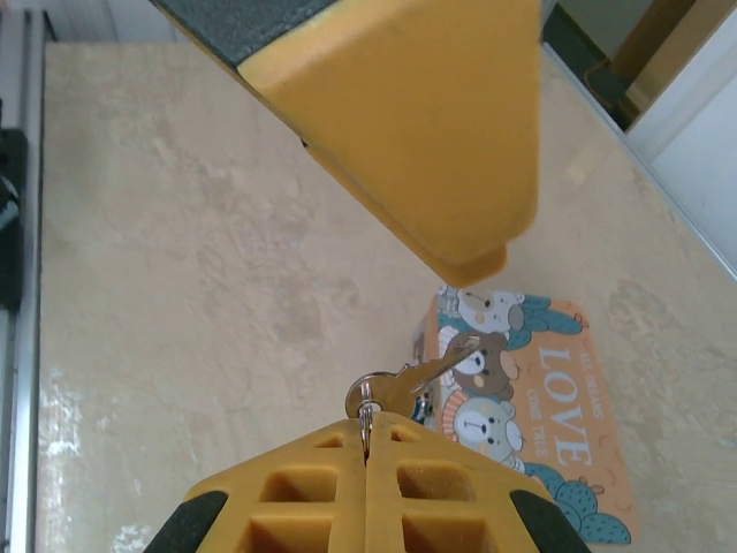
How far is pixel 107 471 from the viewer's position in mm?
309

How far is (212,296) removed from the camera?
0.395 meters

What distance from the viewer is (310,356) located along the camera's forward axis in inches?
15.07

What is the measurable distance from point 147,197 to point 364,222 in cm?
21.4

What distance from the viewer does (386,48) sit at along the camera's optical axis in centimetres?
4.8

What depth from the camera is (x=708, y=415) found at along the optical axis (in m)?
0.427

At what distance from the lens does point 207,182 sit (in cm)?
46.2

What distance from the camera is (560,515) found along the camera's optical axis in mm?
59

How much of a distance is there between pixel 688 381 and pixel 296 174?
0.450 m

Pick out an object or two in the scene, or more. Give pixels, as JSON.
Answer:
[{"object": "small silvery key", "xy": [437, 372]}]

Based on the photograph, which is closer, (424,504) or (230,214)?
(424,504)

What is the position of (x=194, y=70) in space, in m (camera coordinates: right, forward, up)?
(-0.210, 0.551, 0.248)

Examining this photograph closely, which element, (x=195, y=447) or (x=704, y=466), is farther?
(x=704, y=466)

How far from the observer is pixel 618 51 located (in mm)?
2220

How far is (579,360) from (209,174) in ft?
1.269

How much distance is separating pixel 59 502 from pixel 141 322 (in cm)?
13.5

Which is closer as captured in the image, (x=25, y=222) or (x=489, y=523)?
(x=489, y=523)

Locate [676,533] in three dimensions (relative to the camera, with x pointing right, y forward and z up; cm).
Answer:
(24.9, 36.1, -20.8)
